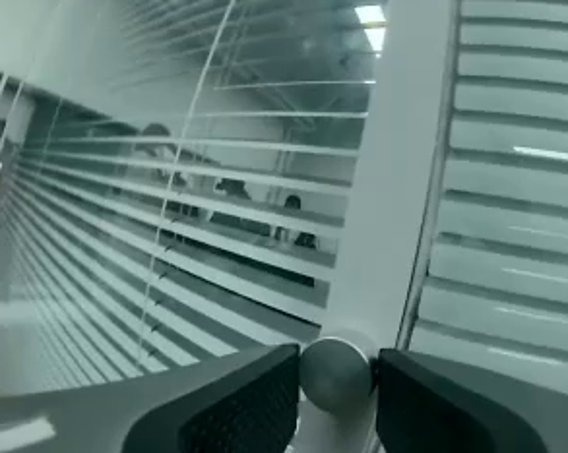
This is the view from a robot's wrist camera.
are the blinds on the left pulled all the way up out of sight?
no, they're down
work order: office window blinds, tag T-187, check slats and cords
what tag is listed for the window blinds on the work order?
the blinds are listed under tag T-187.
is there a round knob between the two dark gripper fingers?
yes, there is
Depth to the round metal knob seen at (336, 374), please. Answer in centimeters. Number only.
10.1
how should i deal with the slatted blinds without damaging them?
move them gently using the cords so the thin slats don't get bent.
